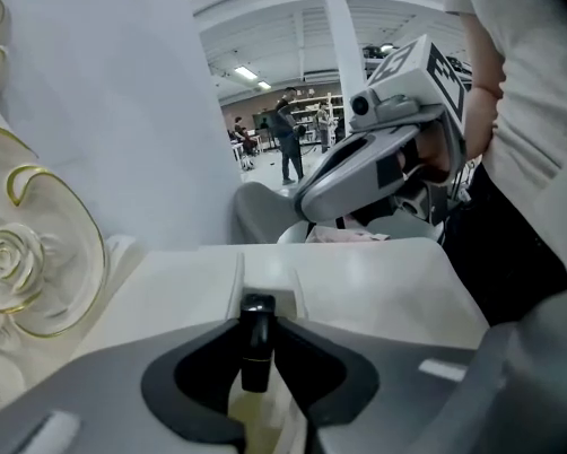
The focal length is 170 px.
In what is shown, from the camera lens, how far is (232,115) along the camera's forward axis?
428.6 cm

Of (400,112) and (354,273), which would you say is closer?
(400,112)

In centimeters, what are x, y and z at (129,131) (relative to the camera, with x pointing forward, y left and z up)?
(17.1, 21.8, 14.5)

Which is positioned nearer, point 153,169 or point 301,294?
point 301,294

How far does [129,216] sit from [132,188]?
0.042 meters

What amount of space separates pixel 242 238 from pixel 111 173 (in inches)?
13.34

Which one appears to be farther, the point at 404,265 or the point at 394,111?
the point at 404,265

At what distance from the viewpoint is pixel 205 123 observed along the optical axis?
0.373 meters

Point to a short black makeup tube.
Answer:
(256, 339)

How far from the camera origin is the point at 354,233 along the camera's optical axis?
64.8 centimetres

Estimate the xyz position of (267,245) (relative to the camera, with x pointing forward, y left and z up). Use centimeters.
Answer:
(30.5, 2.9, -3.4)

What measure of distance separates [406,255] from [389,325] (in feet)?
0.403

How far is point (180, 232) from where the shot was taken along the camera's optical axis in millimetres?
275

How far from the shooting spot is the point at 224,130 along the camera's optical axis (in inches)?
18.89

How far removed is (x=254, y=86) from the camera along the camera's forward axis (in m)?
3.947

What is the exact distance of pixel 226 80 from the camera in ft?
11.928

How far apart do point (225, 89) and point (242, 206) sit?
535.3 centimetres

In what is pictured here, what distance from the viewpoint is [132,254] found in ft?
0.483
